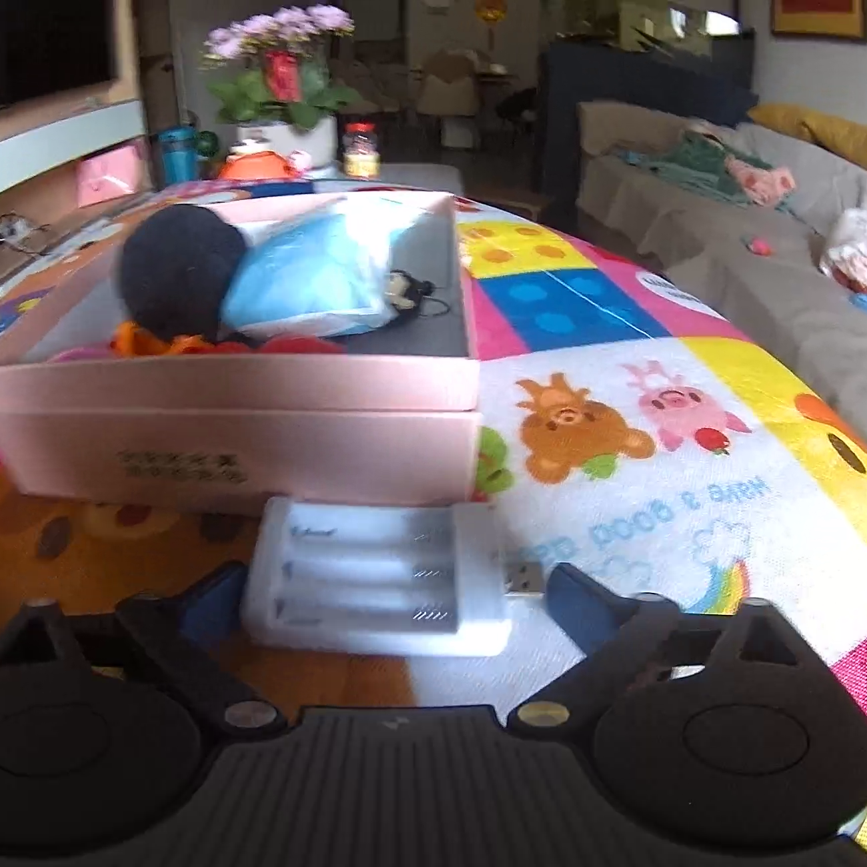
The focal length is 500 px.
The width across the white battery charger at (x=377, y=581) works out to 2.6 inches.
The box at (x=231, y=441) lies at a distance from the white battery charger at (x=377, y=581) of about 2.6 inches.
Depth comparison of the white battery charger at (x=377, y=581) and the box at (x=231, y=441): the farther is the box.
